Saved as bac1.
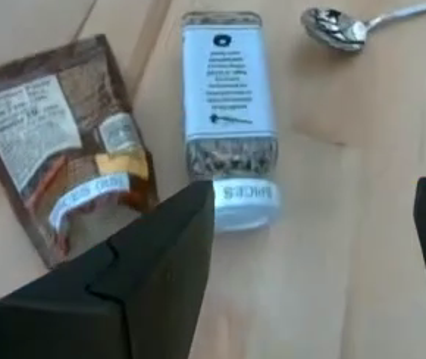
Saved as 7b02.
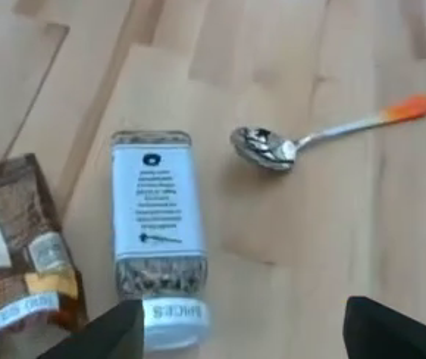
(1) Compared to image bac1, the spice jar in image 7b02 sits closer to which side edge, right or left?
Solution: left
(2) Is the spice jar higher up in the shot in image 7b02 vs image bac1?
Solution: no
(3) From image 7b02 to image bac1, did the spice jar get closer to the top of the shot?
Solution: yes
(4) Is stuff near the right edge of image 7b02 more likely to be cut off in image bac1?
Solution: yes
